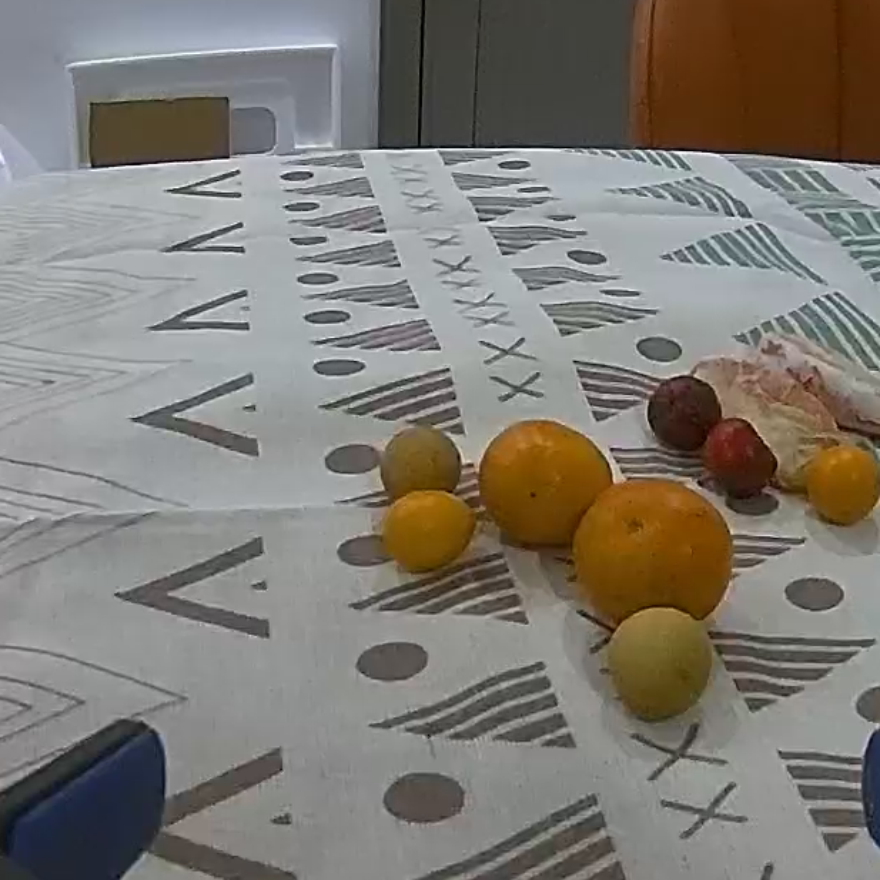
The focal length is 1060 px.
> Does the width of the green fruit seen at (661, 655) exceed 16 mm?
yes
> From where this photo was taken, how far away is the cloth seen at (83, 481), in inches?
Roughly 12.9 in from the viewpoint.
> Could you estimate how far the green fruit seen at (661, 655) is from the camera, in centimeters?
I'd estimate 26.0 cm.
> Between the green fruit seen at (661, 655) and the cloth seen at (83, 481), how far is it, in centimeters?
About 19.6 cm.
